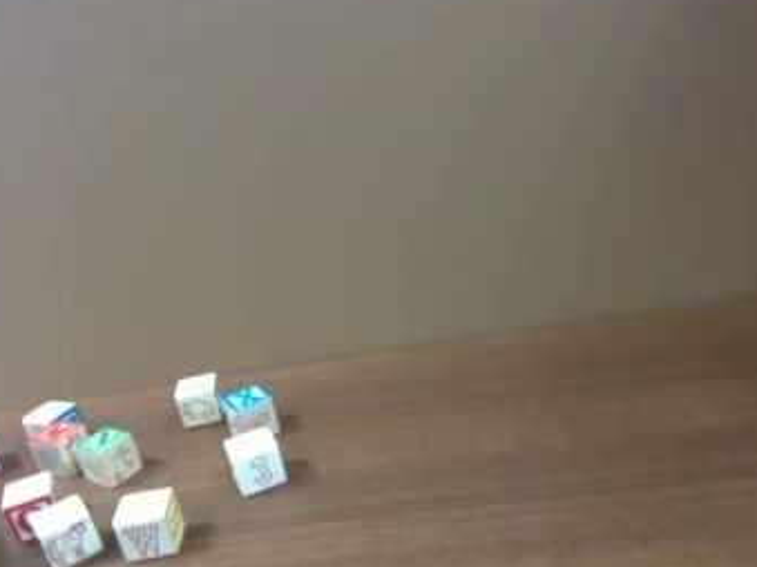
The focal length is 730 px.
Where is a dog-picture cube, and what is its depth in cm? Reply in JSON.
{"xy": [63, 525], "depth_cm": 41.7}
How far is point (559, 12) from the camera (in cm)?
52.2
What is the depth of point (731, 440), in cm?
43.3
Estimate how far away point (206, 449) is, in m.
0.53
